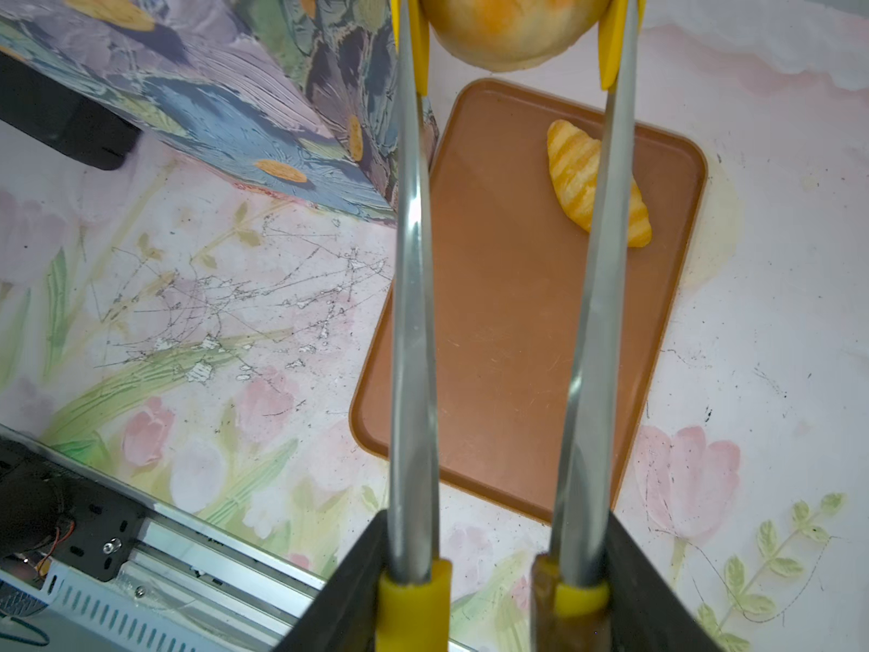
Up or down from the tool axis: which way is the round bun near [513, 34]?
Up

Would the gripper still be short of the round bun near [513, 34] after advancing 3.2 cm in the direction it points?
Yes

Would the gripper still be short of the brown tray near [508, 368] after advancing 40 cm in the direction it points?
No

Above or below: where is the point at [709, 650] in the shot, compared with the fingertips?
Below

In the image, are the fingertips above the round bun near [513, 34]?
No

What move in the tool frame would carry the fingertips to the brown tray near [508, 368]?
18 mm to the right, 116 mm down, 244 mm forward

